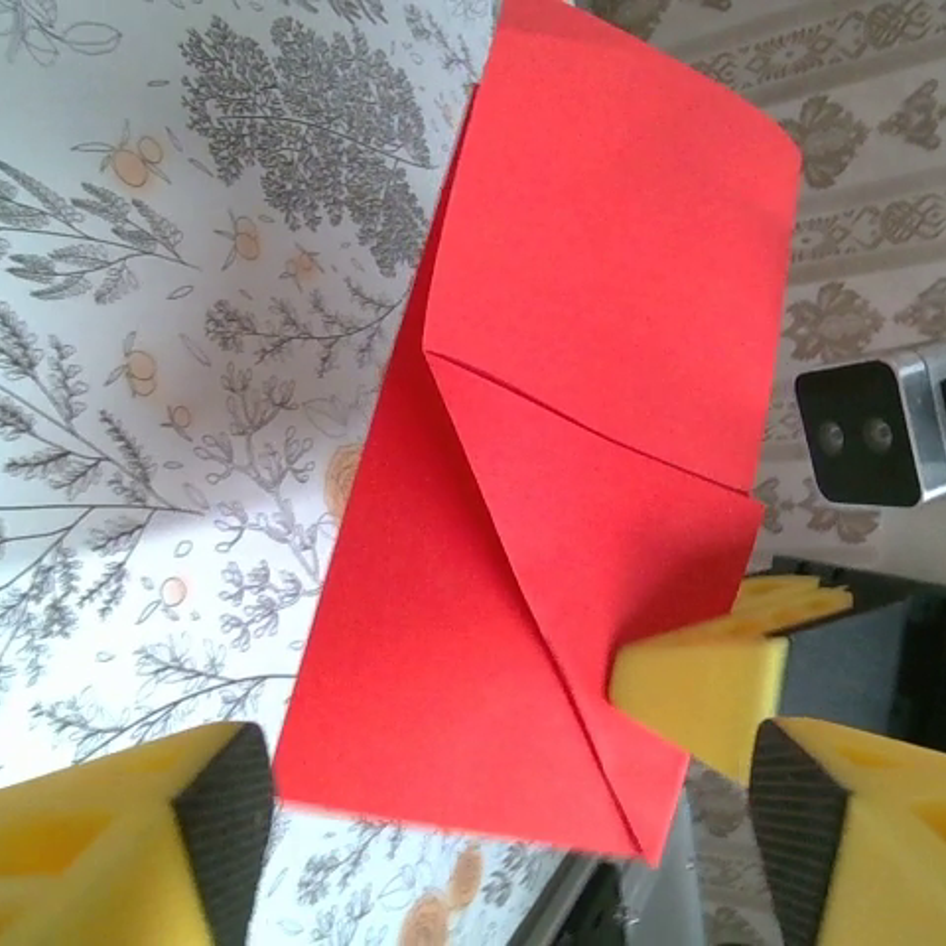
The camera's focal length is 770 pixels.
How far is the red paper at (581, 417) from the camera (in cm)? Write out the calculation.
True size ≈ 19.1 cm
Edges: (460, 829), (684, 67)
Size in the image = sqrt((684 - 460)^2 + (829 - 67)^2) = 794 px
Depth = focal length * true size / size in the image = 770 * 19.1 / 794 = 18.5 cm
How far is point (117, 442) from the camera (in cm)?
22.2
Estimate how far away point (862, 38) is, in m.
0.559
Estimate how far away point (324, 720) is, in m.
0.164
